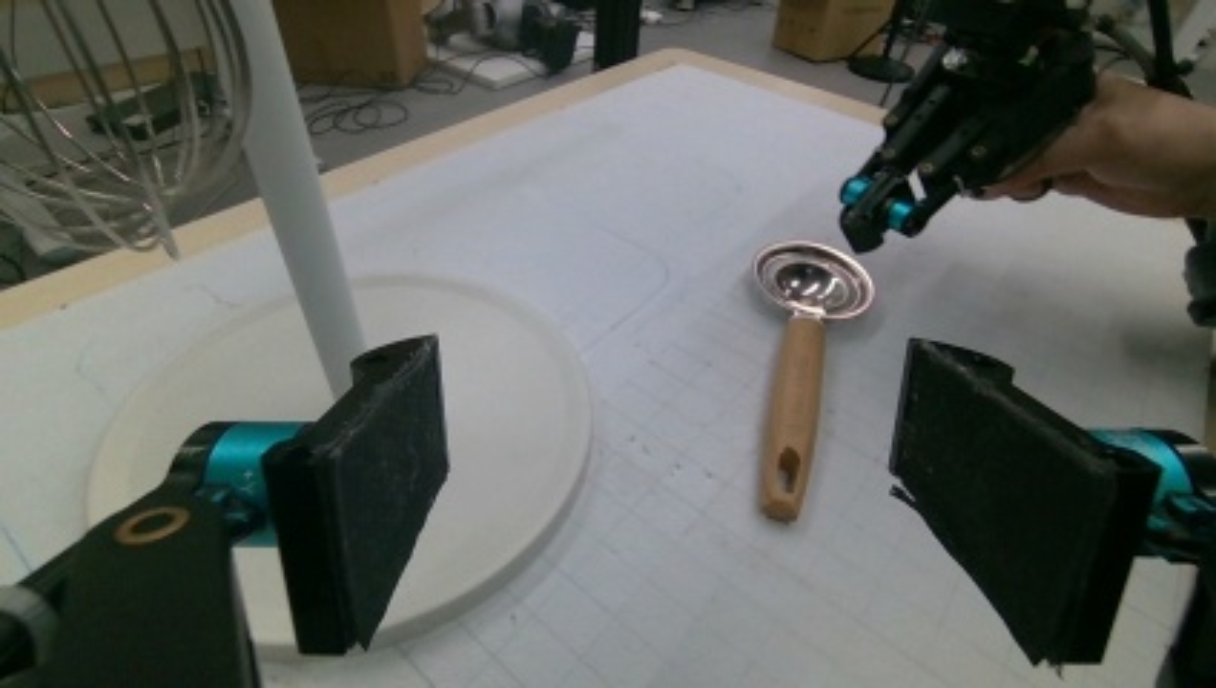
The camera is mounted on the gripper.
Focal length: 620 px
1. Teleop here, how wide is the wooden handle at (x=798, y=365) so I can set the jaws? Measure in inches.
Maybe 0.8 in.
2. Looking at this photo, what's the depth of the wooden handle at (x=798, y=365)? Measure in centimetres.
It's roughly 30.7 cm from the lens.
